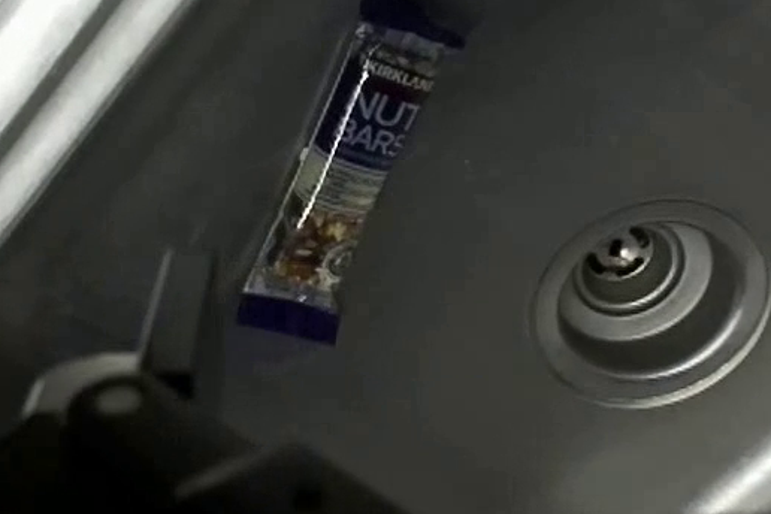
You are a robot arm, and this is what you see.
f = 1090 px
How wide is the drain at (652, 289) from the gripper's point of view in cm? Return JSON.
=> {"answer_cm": 11.1}
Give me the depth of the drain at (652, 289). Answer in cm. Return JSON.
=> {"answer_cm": 53.9}
